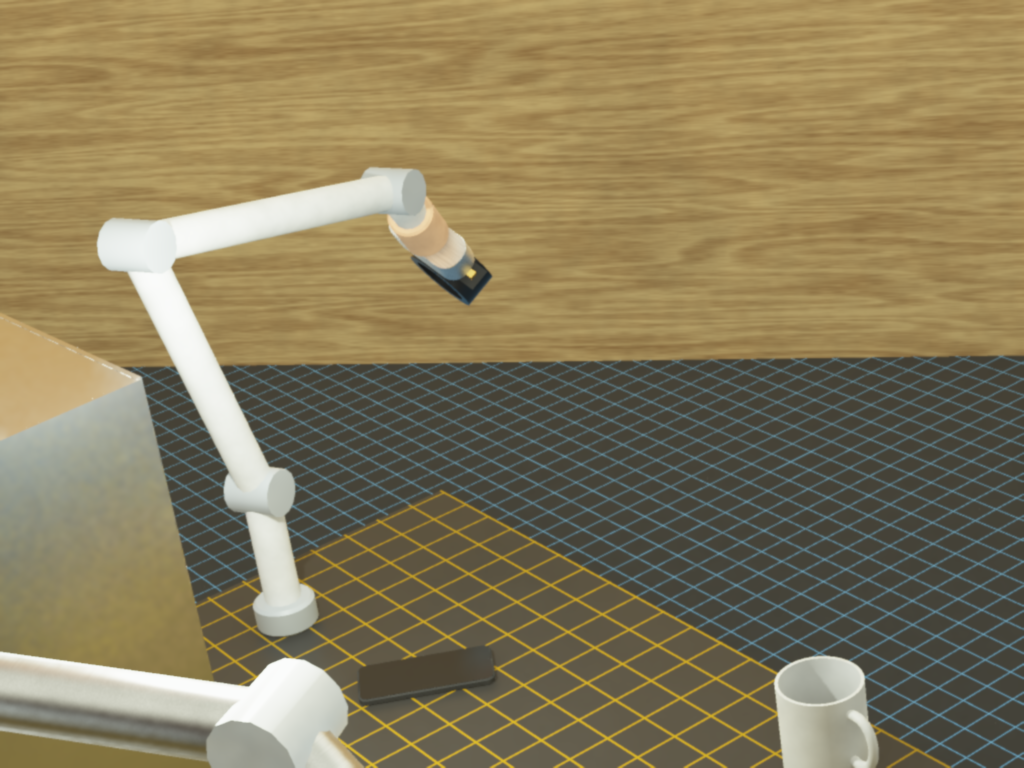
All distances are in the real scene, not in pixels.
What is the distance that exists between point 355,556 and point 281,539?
8.05 inches

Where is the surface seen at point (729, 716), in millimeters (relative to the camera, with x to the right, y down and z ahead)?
(228, 349, 2261)

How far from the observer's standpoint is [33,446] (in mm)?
2033

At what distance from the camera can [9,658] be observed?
1751mm

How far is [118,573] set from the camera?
2.130 m

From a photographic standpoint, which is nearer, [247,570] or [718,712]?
[718,712]

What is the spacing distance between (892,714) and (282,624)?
1248 millimetres

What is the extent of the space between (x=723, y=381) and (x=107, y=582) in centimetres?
260.5

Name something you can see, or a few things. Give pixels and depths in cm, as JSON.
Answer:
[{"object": "mug", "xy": [824, 715], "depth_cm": 209.1}]

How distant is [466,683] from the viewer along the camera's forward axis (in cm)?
237.9

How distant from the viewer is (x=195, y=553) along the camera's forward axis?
4218 mm

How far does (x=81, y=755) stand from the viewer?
2153mm

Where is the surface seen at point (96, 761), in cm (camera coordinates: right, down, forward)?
(-41.8, 37.9, 216.7)

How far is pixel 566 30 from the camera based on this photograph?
14.579 feet

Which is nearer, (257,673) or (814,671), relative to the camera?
(814,671)

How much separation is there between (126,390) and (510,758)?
55.9 centimetres

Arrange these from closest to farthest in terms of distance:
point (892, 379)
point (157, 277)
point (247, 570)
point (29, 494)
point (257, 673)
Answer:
point (29, 494) → point (157, 277) → point (257, 673) → point (247, 570) → point (892, 379)

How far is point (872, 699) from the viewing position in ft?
11.278
